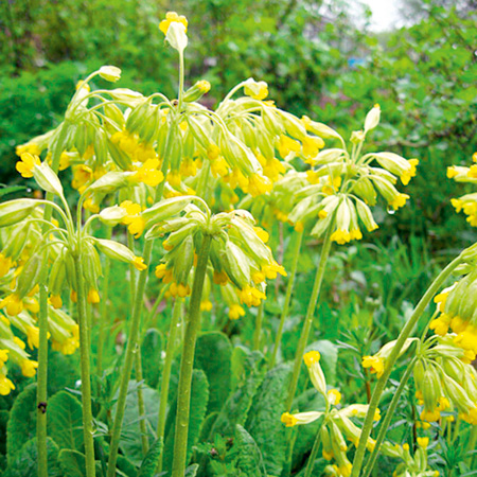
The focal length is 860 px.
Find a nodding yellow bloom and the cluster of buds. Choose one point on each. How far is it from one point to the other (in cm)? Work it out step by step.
Nodding yellow bloom: pixel (148, 173), depth: about 36.3 cm
Cluster of buds: pixel (225, 249), depth: about 34.8 cm
Gap across the image: about 4.6 cm
Depth gap = 36.3 - 34.8 = 1.5 cm
Straight-line distance = sqrt(gap across the image^2 + depth gap^2) = sqrt(4.6^2 + 1.5^2) = 4.8 cm
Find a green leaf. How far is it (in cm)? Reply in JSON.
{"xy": [194, 417], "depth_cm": 44.8}
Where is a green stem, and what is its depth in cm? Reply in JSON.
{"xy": [310, 317], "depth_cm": 44.8}
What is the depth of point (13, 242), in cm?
36.8
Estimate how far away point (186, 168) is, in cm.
39.9
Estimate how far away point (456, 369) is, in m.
0.37
